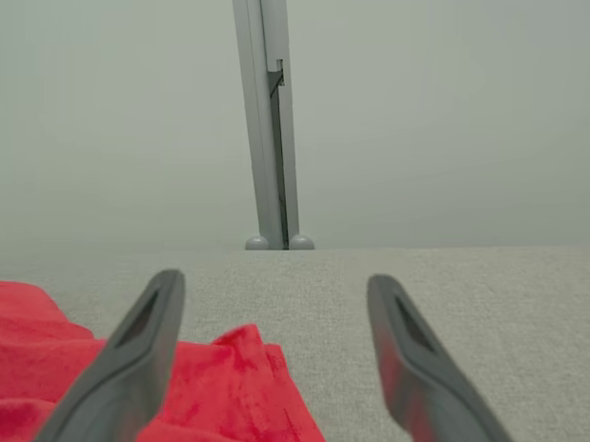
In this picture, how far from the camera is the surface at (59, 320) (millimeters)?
293 mm.
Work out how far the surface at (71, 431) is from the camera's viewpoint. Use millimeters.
62 mm.
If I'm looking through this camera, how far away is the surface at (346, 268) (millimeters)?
384 mm.
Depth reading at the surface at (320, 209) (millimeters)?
698 mm.
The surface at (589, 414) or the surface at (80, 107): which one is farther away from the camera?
The surface at (80, 107).
